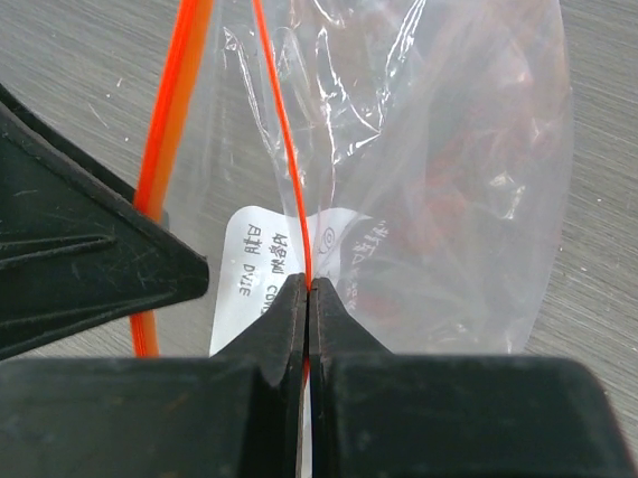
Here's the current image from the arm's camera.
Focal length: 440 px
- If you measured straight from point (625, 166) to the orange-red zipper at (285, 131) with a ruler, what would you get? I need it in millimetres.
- 293 mm
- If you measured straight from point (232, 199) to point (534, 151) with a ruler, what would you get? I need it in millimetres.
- 260 mm
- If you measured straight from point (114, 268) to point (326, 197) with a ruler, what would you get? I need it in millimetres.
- 252 mm
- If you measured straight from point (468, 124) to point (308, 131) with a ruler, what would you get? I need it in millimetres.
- 139 mm
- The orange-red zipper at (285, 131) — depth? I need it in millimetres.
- 388 mm
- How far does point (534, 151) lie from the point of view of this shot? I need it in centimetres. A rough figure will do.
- 37 cm
